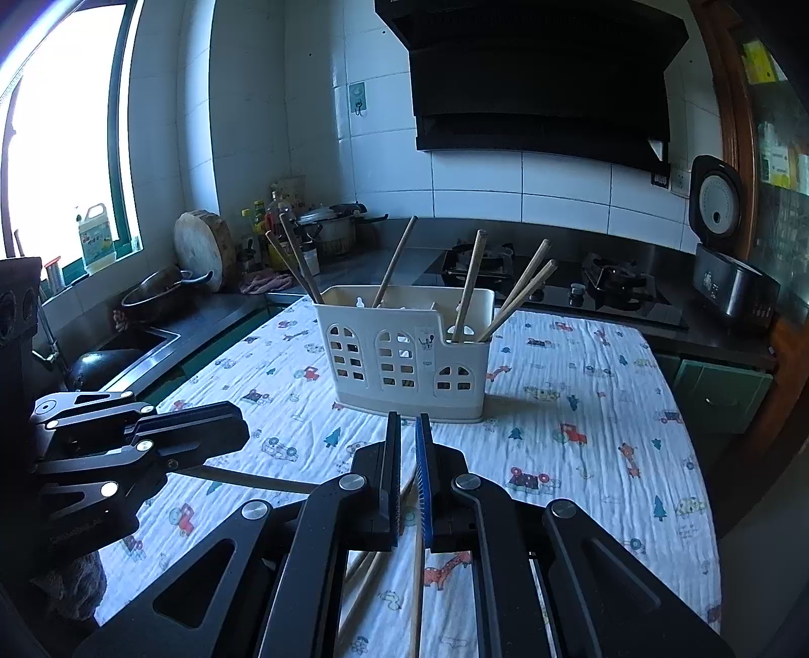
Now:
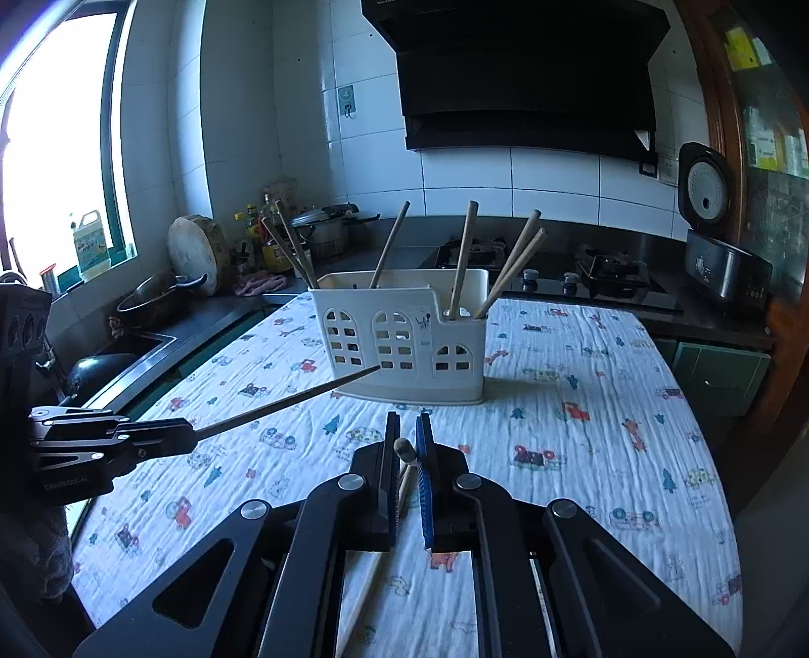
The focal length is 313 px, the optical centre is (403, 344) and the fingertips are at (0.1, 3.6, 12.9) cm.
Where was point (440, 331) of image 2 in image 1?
[443, 352]
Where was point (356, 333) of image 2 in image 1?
[359, 349]
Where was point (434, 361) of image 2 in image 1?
[435, 380]
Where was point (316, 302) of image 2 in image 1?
[320, 317]
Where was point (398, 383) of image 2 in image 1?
[399, 399]
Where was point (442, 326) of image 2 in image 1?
[445, 347]
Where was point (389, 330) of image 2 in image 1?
[392, 349]
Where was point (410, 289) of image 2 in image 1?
[415, 311]
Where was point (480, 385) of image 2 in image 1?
[481, 404]
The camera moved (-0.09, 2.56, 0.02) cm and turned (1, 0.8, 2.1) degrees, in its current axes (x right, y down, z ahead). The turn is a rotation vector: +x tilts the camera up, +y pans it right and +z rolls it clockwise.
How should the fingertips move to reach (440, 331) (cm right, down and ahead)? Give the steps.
In image 1: (443, 352)
Lens distortion: small
Corrected for the turn = (443, 352) rotated by (-1, -0.8, -2.1) degrees = (439, 356)
Parallax in y = 356 - 331 = 25 px
Pixels from centre = 356 - 344 = 12 px
Depth = (focal length · move down - pixels from centre · move ahead) / parallax = (313 · 2.56 - 12 · 0.02) / 25 = (801.28 - 0.24) / 25 = 801.04 / 25 = 32.0 cm
Right of the camera = (x - centre x) · depth / focal length = (440 - 403) · 32.0 / 313 = 3.8 cm
Down from the camera = (y - centre y) · depth / focal length = (331 - 344) · 32.0 / 313 = -1.3 cm
From the fingertips = (right, down, depth) - fingertips = (3.8, -1.3, 32.0) - (0.1, 3.6, 12.9) = (3.7, -4.9, 19.1) cm
Between the fingers? no
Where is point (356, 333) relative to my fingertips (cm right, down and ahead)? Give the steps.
In image 1: (359, 349)
Lens distortion: small
Corrected for the turn = (359, 349) rotated by (-1, -0.8, -2.1) degrees = (355, 356)
Parallax in y = 356 - 333 = 23 px
Pixels from centre = 356 - 344 = 12 px
Depth = (focal length · move down - pixels from centre · move ahead) / parallax = (313 · 2.56 - 12 · 0.02) / 23 = (801.28 - 0.24) / 23 = 801.04 / 23 = 34.8 cm
Right of the camera = (x - centre x) · depth / focal length = (356 - 403) · 34.8 / 313 = -5.2 cm
Down from the camera = (y - centre y) · depth / focal length = (333 - 344) · 34.8 / 313 = -1.2 cm
From the fingertips = (right, down, depth) - fingertips = (-5.2, -1.2, 34.8) - (0.1, 3.6, 12.9) = (-5.3, -4.8, 21.9) cm
Between the fingers? no
